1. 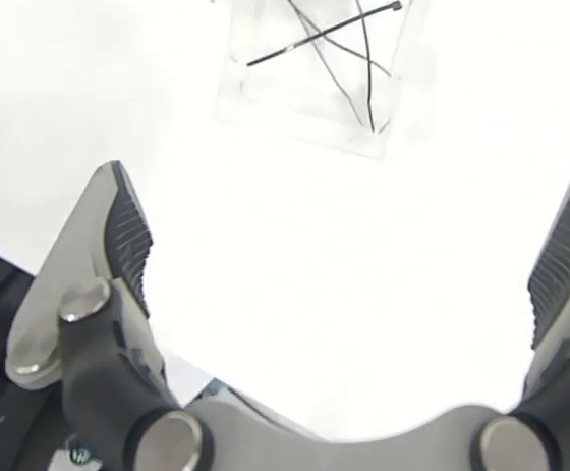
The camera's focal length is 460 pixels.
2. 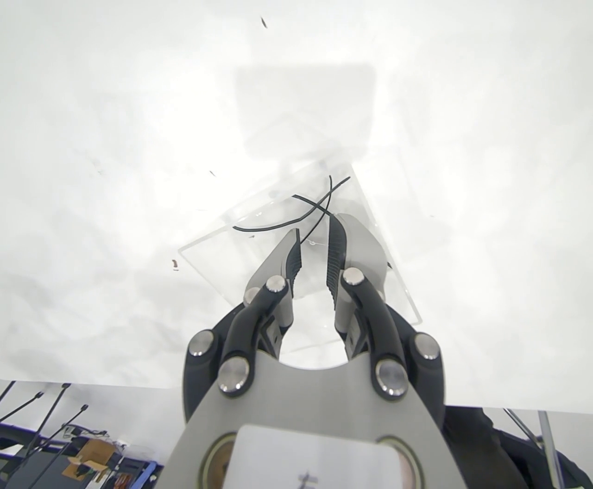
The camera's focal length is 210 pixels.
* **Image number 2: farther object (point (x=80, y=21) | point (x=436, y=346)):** point (x=80, y=21)
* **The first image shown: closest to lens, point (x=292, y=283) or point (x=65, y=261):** point (x=65, y=261)
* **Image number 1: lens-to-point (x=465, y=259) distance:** 0.31 meters
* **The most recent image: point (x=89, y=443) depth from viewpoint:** 2.75 meters
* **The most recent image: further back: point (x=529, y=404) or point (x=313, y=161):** point (x=529, y=404)
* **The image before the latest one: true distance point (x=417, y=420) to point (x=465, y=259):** 0.15 meters
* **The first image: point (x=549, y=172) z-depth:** 0.26 meters
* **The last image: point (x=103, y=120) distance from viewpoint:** 0.12 meters
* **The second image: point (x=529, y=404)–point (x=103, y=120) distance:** 0.43 meters
